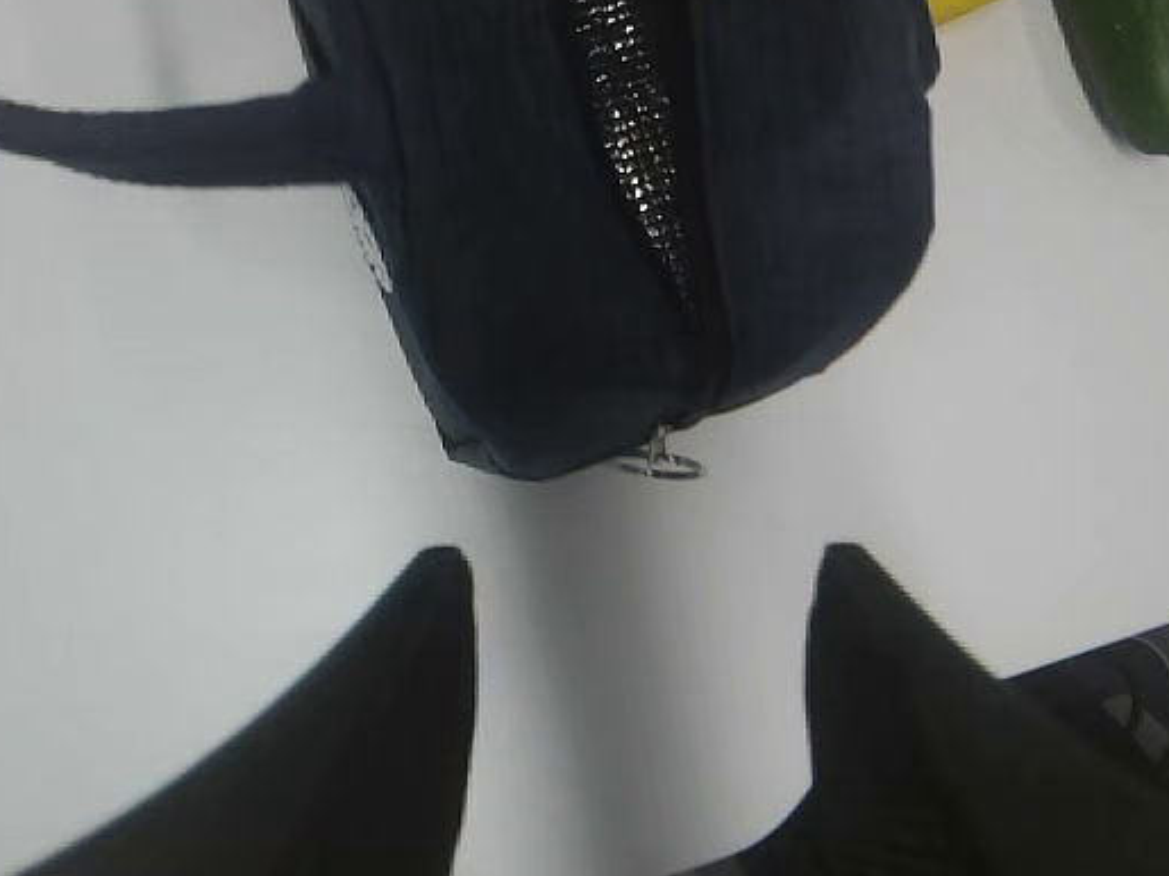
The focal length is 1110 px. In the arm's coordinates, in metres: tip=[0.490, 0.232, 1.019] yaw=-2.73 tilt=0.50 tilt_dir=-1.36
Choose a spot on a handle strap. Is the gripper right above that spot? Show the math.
Handle strap: pixel (275, 139)
Spot straight below the gripper: (543, 517)
Error right in the picture ≈ -0.061 m
Error up in the picture ≈ 0.079 m
Picture right, in the arm's axes = (cos(yaw), sin(yaw)) = (cos(-2.73), sin(-2.73)) = (-0.916, -0.400)
Picture up, in the arm's axes = (-sin(yaw), cos(yaw)) = (0.400, -0.916)
Move = error right * picture right + error up * picture up = -0.061 * (-0.916, -0.400) + 0.079 * (0.400, -0.916) = (0.087, -0.048) m
Target = tip + move = (0.490, 0.232) + (0.087, -0.048) = (0.577, 0.184) m
Distance to move = sqrt(0.087^2 + (-0.048)^2) = 0.099 m
Lined up (within 0.02 m)? 0.099 >= 0.02, so no
